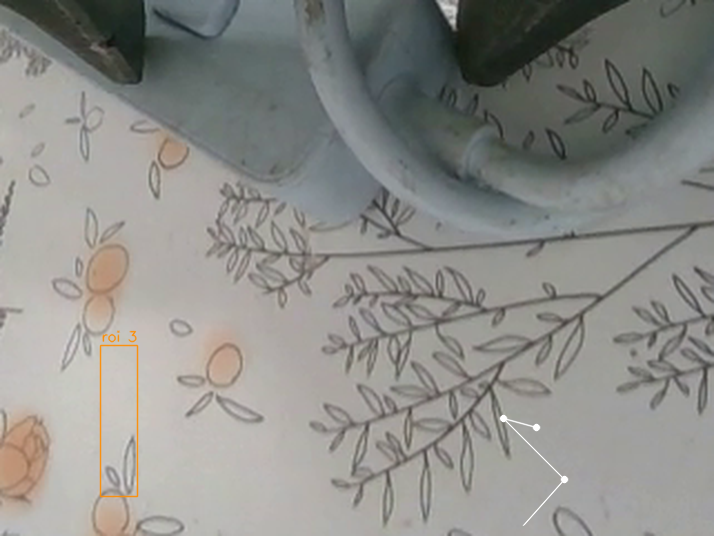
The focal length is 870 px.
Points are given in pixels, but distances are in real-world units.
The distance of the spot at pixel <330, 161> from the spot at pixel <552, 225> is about 3.4 centimeters.
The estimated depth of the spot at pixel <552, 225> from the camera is 12.9 centimeters.
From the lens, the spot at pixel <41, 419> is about 18.7 centimeters away.
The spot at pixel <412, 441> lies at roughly 13.9 centimeters from the camera.
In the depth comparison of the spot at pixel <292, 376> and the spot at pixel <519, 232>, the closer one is the spot at pixel <519, 232>.
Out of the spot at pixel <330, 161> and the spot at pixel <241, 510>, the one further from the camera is the spot at pixel <241, 510>.
